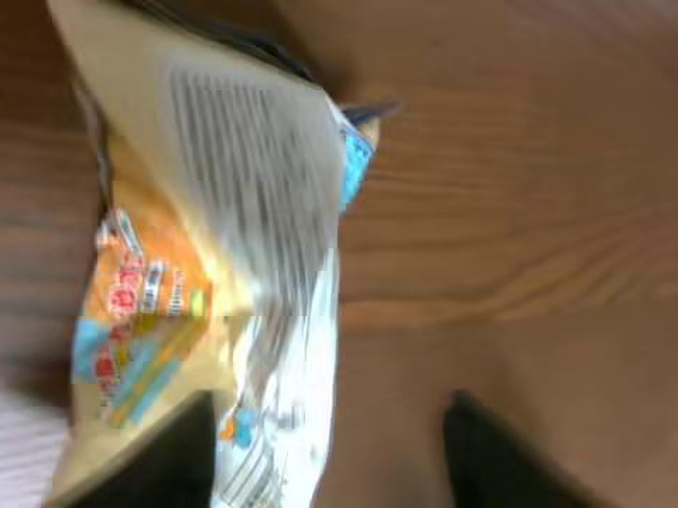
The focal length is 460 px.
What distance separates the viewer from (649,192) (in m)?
0.39

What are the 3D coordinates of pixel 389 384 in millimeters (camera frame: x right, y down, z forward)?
(28, 73, 258)

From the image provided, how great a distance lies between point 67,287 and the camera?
0.533 ft

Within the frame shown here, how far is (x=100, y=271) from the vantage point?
158 millimetres

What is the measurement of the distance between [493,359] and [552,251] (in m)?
0.09

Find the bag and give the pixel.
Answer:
[211,242]

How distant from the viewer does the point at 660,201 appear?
0.41m

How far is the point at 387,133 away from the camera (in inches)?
9.13

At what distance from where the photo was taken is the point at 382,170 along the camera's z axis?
23.3 cm

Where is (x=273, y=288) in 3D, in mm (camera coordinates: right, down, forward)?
(-17, 9, 119)

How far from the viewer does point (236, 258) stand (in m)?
0.12

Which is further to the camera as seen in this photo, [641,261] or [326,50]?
[641,261]

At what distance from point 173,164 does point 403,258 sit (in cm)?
16.2

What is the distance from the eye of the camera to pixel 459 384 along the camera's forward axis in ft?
0.96

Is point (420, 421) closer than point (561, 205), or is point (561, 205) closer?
point (420, 421)

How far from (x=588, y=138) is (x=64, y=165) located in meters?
0.33

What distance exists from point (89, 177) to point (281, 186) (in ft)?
0.29

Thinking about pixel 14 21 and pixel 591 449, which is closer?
pixel 14 21
